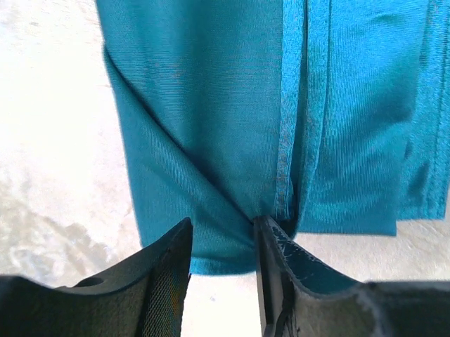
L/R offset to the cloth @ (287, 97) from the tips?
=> 3 cm right.
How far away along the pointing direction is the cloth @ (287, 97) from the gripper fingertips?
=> Roughly 3 cm.
